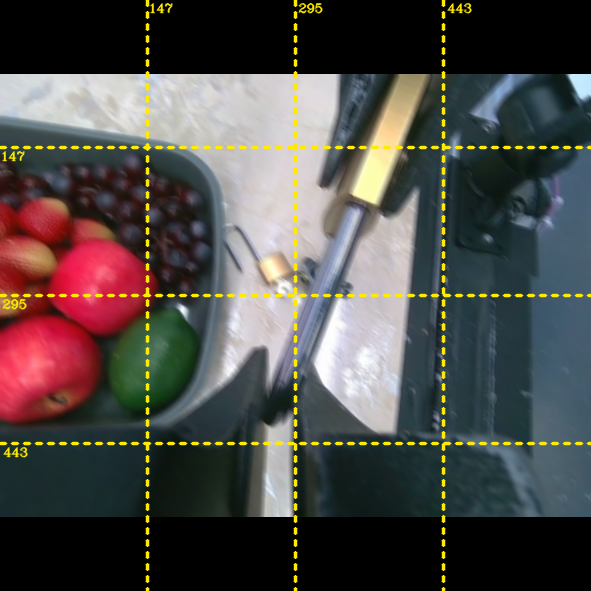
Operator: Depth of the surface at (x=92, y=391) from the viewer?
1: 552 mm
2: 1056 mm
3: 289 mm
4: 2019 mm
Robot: 3
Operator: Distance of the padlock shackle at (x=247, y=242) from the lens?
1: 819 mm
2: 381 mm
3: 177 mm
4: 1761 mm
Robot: 2
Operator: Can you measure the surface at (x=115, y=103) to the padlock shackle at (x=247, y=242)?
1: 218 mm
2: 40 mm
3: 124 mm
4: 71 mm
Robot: 1
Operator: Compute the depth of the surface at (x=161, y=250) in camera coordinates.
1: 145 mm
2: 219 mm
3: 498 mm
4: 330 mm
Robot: 4
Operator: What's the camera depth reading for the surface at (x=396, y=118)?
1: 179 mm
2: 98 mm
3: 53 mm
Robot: 2
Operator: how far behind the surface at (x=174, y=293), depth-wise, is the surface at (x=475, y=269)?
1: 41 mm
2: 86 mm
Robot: 2
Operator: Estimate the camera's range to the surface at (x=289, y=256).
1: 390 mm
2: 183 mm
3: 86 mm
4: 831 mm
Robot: 1
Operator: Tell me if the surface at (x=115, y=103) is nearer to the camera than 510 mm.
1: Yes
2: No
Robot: 1
